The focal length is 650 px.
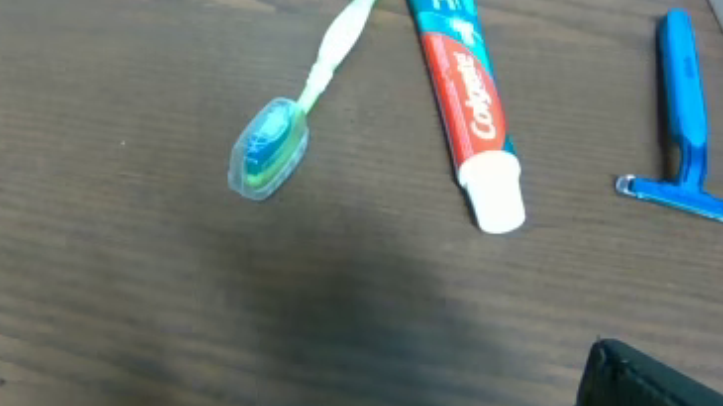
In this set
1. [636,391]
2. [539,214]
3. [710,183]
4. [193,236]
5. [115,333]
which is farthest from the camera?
[710,183]

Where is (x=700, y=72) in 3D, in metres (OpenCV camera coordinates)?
(0.150, -0.059, 0.310)

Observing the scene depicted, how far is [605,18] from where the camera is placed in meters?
0.321

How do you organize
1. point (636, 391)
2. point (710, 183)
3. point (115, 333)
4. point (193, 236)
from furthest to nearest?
point (710, 183), point (193, 236), point (115, 333), point (636, 391)

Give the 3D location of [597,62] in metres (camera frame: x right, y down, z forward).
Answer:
(0.104, -0.064, 0.304)

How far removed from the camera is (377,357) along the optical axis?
0.705ft

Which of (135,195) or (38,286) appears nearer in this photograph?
(38,286)

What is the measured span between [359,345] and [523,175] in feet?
0.320

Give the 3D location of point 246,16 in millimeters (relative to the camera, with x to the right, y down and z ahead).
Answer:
(-54, -87, 290)

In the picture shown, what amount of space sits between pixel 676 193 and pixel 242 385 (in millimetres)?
172

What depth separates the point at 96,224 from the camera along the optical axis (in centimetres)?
22.3

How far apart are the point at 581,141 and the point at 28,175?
0.220 meters

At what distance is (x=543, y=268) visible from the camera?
242mm

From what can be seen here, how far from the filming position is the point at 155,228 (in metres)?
0.226

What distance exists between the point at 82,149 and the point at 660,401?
217mm

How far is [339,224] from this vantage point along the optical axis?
0.783ft

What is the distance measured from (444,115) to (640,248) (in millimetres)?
85

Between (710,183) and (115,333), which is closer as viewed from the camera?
(115,333)

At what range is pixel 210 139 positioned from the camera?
9.86 inches

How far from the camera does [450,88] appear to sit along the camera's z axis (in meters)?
0.261

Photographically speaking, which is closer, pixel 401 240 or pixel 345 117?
pixel 401 240

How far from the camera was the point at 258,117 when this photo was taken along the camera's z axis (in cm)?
23.4

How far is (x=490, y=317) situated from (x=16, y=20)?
0.778 ft
